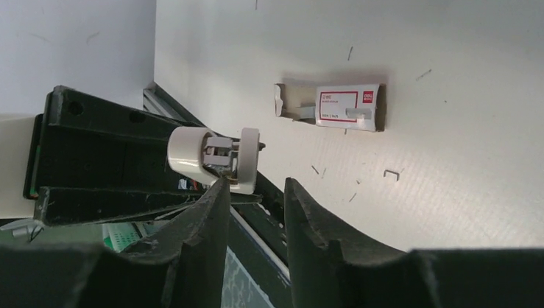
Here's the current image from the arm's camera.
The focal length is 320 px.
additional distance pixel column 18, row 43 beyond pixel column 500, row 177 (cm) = 39
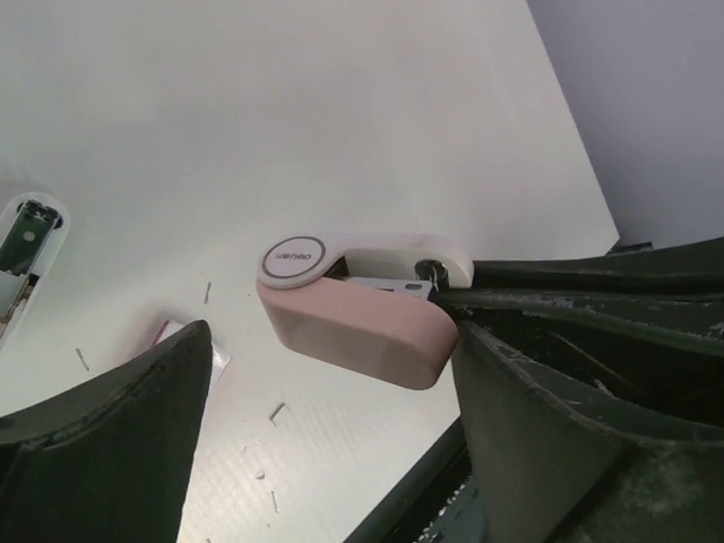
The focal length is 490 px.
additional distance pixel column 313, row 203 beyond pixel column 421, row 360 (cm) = 20
